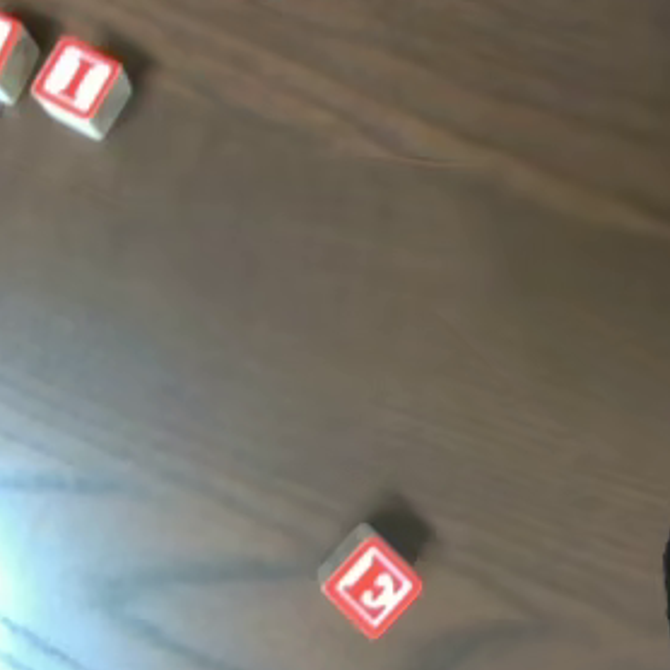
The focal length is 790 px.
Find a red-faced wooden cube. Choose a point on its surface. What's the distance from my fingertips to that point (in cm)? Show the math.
Where the fingertips would meet: pixel (273, 565), depth ≈ 9.5 cm
Red-faced wooden cube: pixel (80, 87), depth ≈ 34.0 cm
Ahead = object depth - fingertip depth = 34.0 - 9.5 = 24.5 cm
Right of the fingertips ≈ -8.4 cm
Down from the fingertips ≈ -11.8 cm
Straight-line distance = √(ahead² + right² + down²) = √(24.5² + (-8.4)² + (-11.8)²) = 28.5 cm
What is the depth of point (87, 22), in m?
0.375
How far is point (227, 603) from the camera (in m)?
0.343
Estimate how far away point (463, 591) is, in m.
0.344
